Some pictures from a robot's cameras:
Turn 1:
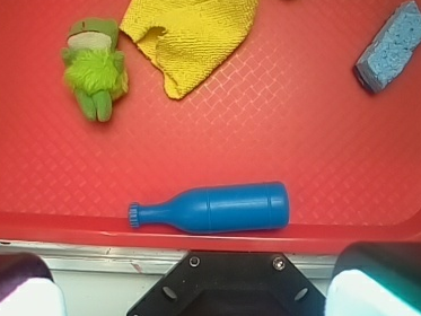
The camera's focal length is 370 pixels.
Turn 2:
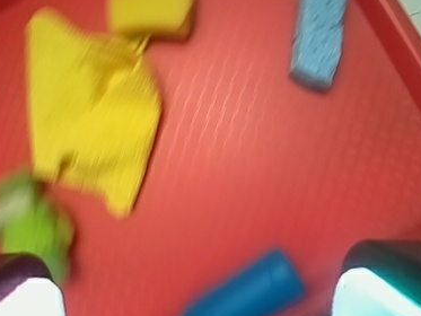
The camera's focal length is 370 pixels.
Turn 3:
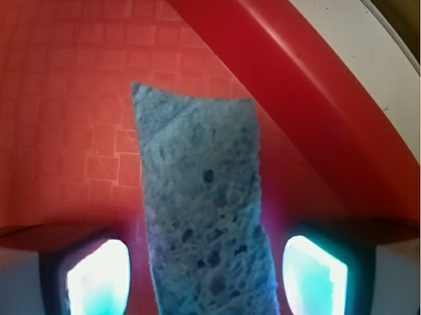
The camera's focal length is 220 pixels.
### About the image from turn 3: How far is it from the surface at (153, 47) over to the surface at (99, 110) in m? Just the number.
0.027

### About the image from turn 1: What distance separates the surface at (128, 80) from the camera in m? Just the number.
0.278

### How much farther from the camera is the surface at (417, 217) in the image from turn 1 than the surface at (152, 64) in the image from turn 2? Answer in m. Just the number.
0.039

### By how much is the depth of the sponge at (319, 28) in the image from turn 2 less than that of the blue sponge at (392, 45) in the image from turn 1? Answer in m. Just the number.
0.049

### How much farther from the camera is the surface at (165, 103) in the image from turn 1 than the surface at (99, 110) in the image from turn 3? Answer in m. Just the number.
0.212

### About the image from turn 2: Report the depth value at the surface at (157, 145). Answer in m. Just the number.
0.240

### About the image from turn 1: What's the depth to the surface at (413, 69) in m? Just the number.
0.289

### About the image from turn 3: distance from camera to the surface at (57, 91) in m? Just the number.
0.067

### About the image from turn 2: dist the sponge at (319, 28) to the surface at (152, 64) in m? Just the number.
0.106

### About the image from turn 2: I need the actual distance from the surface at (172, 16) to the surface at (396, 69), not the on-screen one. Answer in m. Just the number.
0.144

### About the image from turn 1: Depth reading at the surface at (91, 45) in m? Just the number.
0.259

